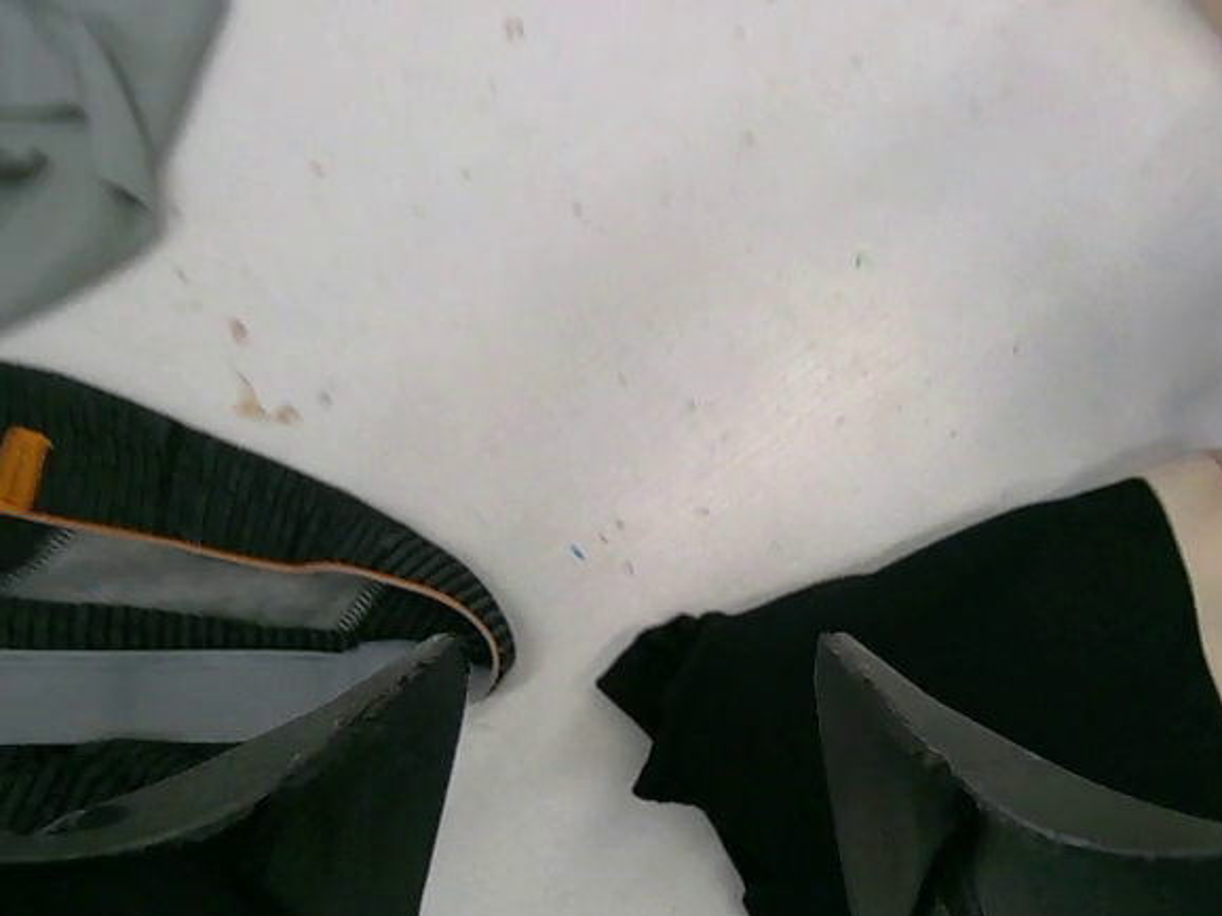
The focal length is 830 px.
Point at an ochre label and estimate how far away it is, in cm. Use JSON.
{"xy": [26, 448], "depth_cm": 28.3}
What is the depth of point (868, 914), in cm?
11.3
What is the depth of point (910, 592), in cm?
29.4
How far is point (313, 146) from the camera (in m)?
0.317
